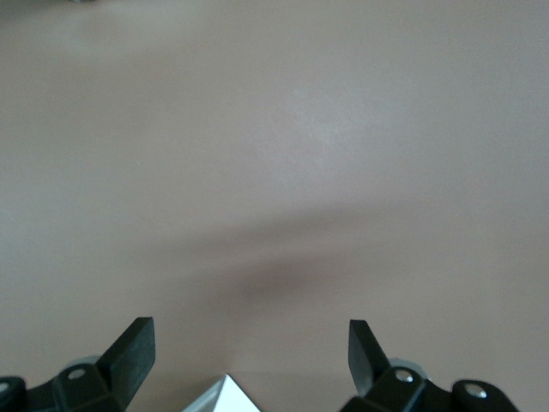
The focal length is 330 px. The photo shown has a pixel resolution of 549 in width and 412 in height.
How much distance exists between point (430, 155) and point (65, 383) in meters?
0.450

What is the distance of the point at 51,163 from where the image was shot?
0.479 metres

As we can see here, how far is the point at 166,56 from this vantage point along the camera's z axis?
1.484 ft

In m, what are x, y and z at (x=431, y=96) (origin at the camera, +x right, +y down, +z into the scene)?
(0.203, -0.145, 0.433)

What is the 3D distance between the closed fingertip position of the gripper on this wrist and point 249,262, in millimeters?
311

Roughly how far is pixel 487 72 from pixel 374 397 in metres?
0.470

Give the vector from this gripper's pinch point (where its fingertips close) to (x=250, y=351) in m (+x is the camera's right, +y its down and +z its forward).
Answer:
(-0.028, 0.152, 0.322)

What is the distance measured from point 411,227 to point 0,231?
600 mm

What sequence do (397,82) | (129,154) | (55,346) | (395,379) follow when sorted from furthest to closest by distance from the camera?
1. (55,346)
2. (129,154)
3. (397,82)
4. (395,379)

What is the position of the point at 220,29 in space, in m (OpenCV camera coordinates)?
(-0.075, -0.239, 0.444)

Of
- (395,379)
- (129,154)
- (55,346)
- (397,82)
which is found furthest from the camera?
(55,346)

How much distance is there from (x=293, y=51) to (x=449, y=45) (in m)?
0.201

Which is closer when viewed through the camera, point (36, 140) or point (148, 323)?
point (148, 323)

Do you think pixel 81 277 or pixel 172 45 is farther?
pixel 81 277

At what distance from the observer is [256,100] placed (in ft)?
1.475

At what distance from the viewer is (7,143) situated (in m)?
0.480

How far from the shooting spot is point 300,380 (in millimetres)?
484

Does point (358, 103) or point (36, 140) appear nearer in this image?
point (358, 103)

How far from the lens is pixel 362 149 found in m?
0.446

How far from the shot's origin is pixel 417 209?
44.9cm

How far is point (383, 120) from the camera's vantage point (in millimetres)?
440

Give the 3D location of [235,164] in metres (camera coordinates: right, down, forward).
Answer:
(-0.057, -0.059, 0.460)

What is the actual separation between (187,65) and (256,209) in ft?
0.719

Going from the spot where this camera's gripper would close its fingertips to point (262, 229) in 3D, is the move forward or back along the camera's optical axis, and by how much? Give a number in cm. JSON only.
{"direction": "forward", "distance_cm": 30.3}

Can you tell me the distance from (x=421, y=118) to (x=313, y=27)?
187 millimetres

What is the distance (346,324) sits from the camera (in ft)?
1.547

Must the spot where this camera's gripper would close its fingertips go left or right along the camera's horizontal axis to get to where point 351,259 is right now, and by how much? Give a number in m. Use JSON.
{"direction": "right", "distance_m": 0.115}
